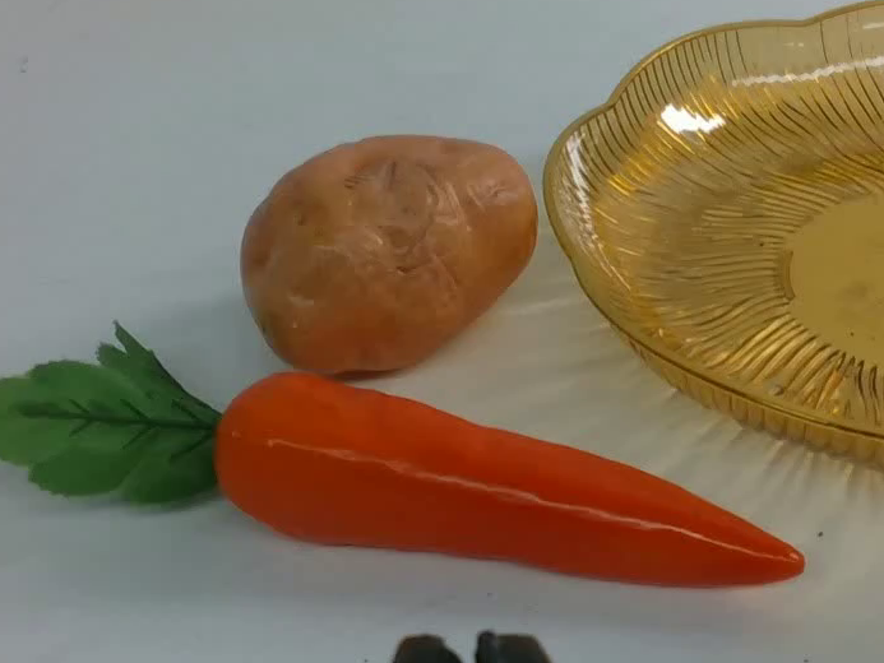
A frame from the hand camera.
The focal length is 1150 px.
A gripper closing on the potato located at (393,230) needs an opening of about 0.088 m.
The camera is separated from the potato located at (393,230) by 0.313 m.
